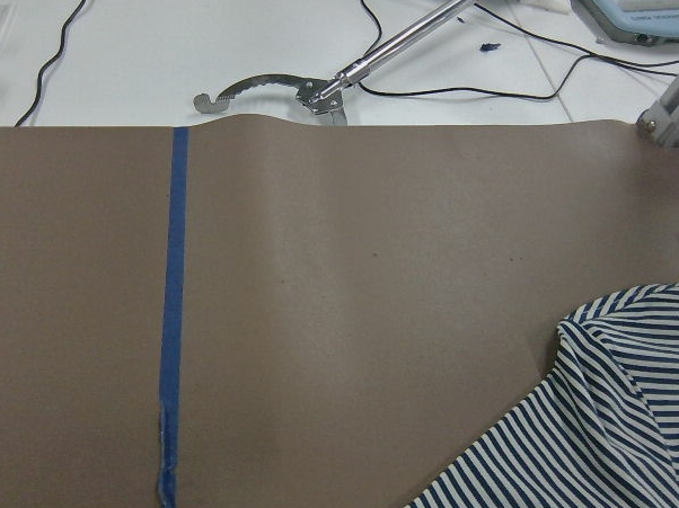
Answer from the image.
The point at (x=81, y=420) is at a depth of 10.1 in.
Of the point at (x=75, y=375) and the point at (x=332, y=211), the one in front from the camera's view is the point at (x=75, y=375).
Between the point at (x=108, y=161) and the point at (x=332, y=211), the distance is 5.9 in.
Checking the point at (x=9, y=270) against the point at (x=202, y=52), the one with less depth is the point at (x=9, y=270).
Of the point at (x=108, y=161) and the point at (x=437, y=464), the one with the larger depth is the point at (x=108, y=161).
